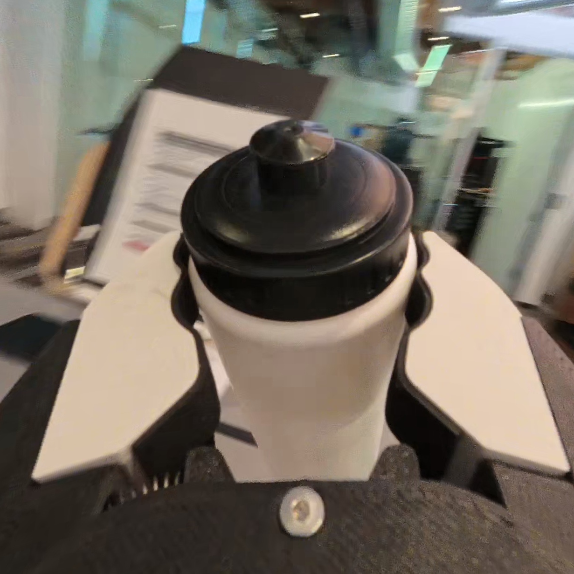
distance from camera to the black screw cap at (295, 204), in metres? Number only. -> 0.091
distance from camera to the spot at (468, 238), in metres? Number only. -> 4.728
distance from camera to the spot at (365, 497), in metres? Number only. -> 0.054
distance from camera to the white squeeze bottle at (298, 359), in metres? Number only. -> 0.104
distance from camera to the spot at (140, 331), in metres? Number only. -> 0.087
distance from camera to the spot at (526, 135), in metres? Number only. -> 3.967
